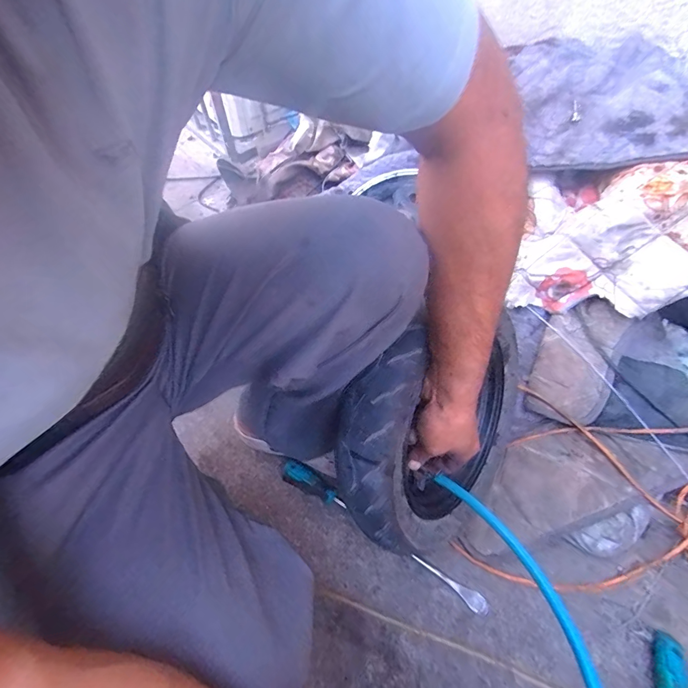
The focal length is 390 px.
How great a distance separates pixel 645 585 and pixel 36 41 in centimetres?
85.0

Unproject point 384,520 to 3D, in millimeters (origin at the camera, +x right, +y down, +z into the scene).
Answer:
(45, 196, 433)

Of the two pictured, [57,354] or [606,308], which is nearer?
[57,354]

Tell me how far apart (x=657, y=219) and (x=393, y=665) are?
789 millimetres

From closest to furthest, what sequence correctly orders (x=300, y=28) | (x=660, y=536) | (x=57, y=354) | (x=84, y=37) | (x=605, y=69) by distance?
(x=84, y=37) → (x=300, y=28) → (x=57, y=354) → (x=660, y=536) → (x=605, y=69)

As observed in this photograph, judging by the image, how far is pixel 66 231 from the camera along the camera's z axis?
0.22 meters

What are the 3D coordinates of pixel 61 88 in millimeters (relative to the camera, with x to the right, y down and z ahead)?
(-123, -111, 170)

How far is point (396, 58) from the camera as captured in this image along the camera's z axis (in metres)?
0.22

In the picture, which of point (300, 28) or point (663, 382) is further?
point (663, 382)

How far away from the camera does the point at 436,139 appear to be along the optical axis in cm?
28.2

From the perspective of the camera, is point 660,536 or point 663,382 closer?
point 660,536

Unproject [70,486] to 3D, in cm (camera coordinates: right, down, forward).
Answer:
(-22.4, 11.7, 32.1)

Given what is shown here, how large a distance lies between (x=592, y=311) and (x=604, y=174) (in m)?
0.25

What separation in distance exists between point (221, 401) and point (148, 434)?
0.39m

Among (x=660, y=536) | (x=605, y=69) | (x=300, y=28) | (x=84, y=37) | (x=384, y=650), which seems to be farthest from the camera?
(x=605, y=69)

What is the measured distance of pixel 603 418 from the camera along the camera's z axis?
65.5cm

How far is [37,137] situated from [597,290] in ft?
2.57

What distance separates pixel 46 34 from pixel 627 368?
813 millimetres

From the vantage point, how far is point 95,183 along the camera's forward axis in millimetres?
210

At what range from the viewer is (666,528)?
24.03 inches

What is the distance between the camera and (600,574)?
23.19 inches

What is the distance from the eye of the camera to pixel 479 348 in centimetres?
36.4

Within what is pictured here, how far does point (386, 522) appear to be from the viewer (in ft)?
1.42
